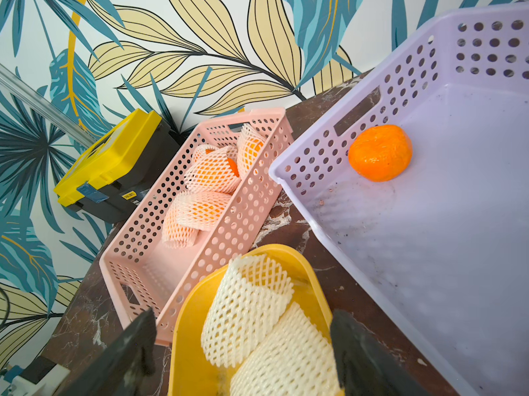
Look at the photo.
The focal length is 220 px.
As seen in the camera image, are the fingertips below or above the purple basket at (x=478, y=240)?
In the camera image, the fingertips are below the purple basket at (x=478, y=240).
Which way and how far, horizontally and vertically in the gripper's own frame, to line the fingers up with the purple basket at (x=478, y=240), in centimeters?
Move 20.0cm right and 2.8cm down.
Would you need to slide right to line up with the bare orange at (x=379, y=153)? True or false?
True.
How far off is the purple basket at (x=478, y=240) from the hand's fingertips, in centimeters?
Around 22.2cm to the purple basket at (x=478, y=240).
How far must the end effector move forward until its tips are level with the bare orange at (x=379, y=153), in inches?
6.8in along the approach axis.
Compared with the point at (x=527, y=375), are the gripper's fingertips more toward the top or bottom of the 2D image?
The gripper's fingertips are closer to the top edge than the point at (x=527, y=375).
